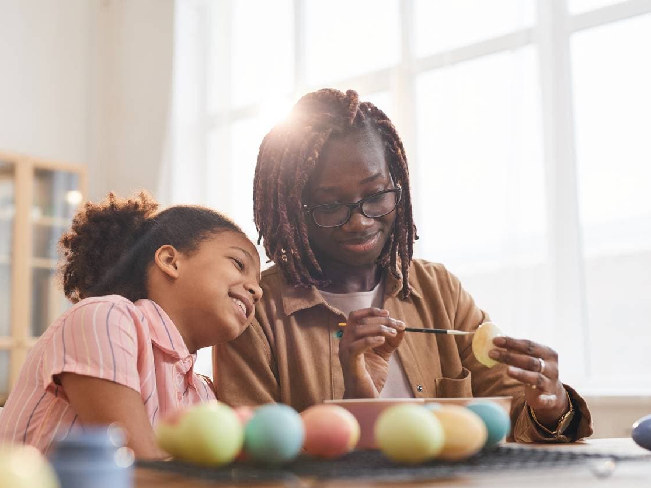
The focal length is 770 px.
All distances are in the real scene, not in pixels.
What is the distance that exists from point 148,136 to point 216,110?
2.40ft

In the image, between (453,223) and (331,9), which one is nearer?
(453,223)

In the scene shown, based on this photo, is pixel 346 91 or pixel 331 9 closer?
pixel 346 91

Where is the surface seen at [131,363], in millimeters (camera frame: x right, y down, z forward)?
(-267, 165, 1049)

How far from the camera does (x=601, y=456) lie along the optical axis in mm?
711

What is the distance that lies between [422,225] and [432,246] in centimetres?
10

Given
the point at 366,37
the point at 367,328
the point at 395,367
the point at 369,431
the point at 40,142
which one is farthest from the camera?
the point at 40,142

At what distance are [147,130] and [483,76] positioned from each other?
97.8 inches

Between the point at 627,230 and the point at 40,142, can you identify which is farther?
the point at 40,142

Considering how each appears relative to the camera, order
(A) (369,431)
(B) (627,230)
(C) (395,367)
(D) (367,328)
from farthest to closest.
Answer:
(B) (627,230)
(C) (395,367)
(D) (367,328)
(A) (369,431)

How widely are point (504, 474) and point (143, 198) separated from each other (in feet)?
3.68

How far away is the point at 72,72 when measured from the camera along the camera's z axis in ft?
16.5

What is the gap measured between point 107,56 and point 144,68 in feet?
1.41

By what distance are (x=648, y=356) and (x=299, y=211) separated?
178 centimetres

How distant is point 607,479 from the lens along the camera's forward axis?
0.61 meters

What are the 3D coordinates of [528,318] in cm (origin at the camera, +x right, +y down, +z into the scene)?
(78, 29, 295)

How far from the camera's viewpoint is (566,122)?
3.00m

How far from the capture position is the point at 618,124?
2920 millimetres

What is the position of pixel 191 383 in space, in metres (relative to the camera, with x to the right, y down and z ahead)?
(-0.24, 0.25, 1.35)

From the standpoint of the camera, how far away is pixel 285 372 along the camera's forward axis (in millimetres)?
1479

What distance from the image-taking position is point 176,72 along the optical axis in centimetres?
457

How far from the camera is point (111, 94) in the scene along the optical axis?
17.0ft

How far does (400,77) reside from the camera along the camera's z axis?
11.8 feet
